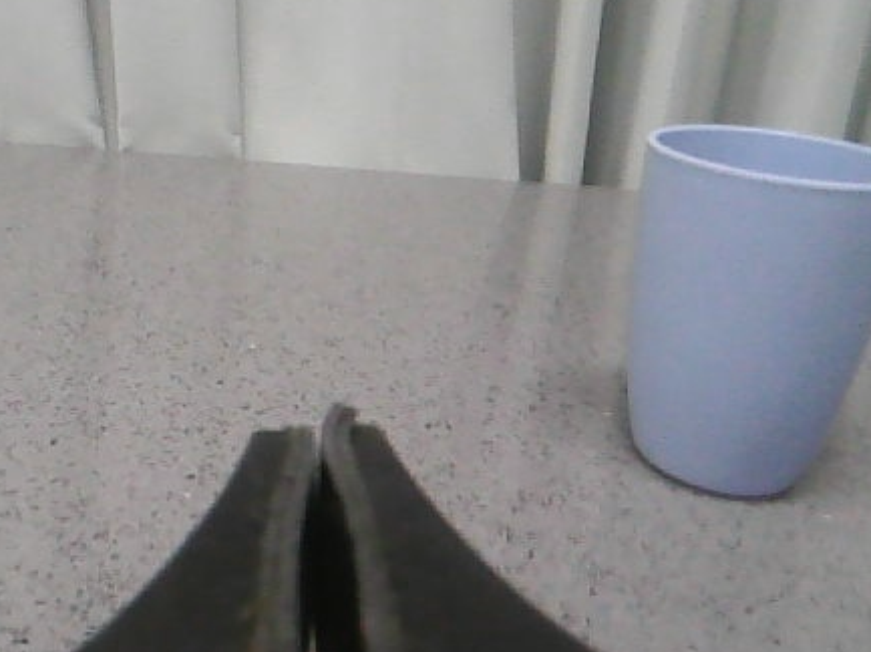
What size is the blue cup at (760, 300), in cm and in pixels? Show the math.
Real span ≈ 12.3 cm
Edge pixels: (724, 494), (792, 134)
Apparent span = √((792 − 724)² + (494 − 134)²) = 366 px
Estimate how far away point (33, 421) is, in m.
0.331
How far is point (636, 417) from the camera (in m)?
0.334
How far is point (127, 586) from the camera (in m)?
0.254
